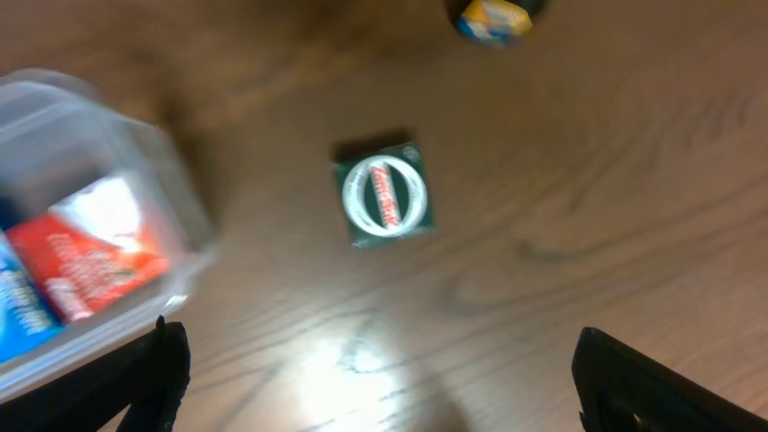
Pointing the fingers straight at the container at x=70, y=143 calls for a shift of 22.5 cm left and 0.2 cm up.
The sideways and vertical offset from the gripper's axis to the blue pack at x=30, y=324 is 23.4 cm left and 10.2 cm down.
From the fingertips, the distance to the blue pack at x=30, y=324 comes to 28.6 cm.
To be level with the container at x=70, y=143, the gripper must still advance 20.0 cm.
